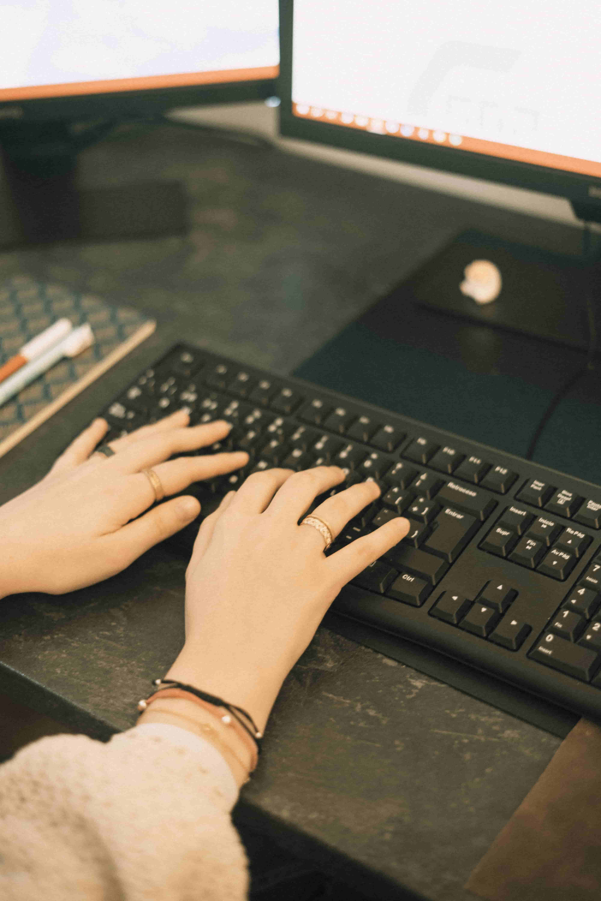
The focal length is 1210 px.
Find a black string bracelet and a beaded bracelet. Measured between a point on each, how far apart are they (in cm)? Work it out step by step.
Black string bracelet: at (217, 704), depth ≈ 60.2 cm
Beaded bracelet: at (209, 706), depth ≈ 60.5 cm
Offset across the image ≈ 0.5 cm
Depth offset = 60.5 - 60.2 = 0.3 cm
Straight-line distance = √(offset across the image² + depth offset²) = √(0.5² + 0.3²) = 0.6 cm
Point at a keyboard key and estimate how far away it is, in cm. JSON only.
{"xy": [417, 562], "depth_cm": 66.2}
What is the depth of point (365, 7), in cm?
81.2
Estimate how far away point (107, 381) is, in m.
0.85
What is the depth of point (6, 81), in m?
0.91
